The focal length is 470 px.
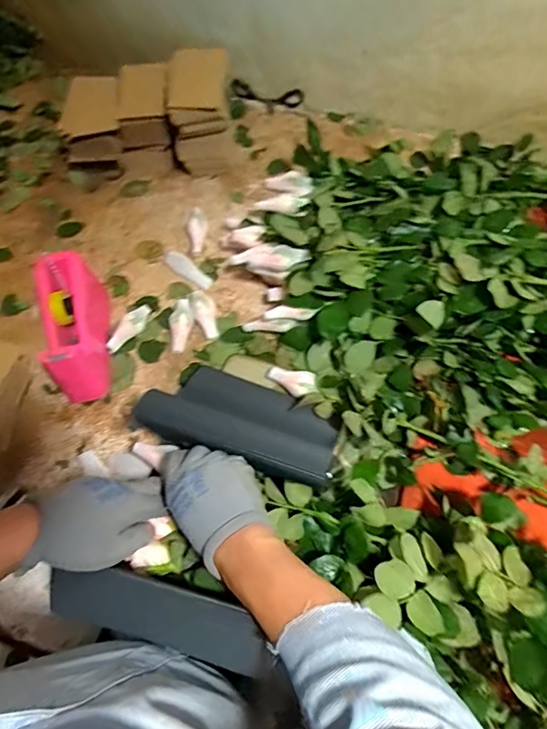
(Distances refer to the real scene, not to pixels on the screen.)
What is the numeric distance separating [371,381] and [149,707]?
1.599 ft

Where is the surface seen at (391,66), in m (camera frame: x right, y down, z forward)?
(0.210, -0.532, 0.835)

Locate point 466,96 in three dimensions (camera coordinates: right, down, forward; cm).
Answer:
(34.5, -48.1, 83.8)

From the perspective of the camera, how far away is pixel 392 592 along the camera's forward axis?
435 millimetres

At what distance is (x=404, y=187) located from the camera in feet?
2.476

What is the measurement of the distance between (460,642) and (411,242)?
0.492 meters

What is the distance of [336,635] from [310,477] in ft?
0.541

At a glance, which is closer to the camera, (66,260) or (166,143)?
(66,260)

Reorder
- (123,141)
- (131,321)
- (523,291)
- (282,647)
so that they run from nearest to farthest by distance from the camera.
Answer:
(282,647) → (523,291) → (131,321) → (123,141)

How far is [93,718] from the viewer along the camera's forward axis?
27.7cm

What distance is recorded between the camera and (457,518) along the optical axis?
1.706ft

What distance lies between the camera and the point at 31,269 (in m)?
0.724

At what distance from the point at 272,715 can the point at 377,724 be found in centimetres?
32.3

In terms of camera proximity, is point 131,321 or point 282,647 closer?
point 282,647

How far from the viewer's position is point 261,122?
0.907 meters

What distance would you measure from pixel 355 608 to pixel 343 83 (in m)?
0.884

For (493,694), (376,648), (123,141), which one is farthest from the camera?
(123,141)

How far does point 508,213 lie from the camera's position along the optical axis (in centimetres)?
70.3

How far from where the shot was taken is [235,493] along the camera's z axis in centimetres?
42.8

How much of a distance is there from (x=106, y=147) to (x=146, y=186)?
92 mm

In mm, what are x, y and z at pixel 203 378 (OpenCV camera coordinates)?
(-92, 18, 610)

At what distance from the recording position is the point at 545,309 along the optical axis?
2.117 ft

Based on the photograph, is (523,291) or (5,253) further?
(5,253)
